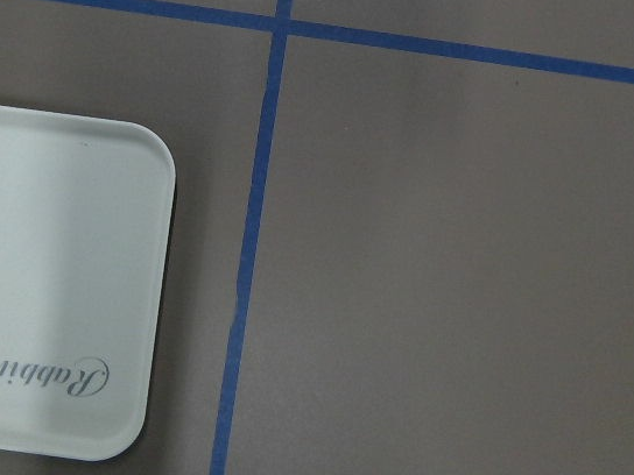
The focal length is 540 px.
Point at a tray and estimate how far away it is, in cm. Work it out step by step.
Position in the image: (39, 212)
Edge pixels: (0, 447), (44, 112)
Size in the image = √((44 − 0)² + (447 − 112)²) = 338 px
Real size ≈ 22.7 cm
Distance from the camera = focal length × real size ÷ size in the image = 540 × 22.7 ÷ 338 = 36.3 cm
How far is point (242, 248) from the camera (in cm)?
36.6
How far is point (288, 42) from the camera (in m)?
0.364
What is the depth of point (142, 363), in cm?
36.4
